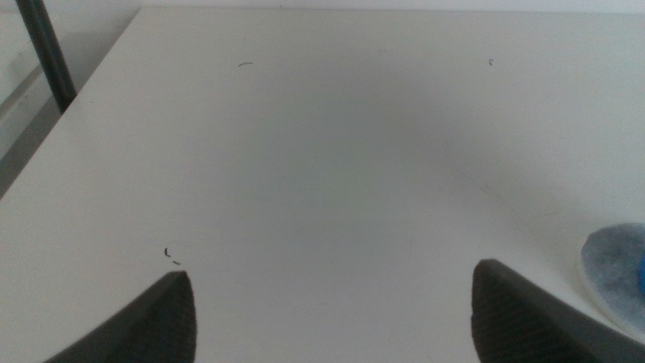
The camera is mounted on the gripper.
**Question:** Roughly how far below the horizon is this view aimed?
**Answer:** About 40 deg.

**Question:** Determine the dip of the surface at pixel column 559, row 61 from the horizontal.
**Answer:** About 0 deg.

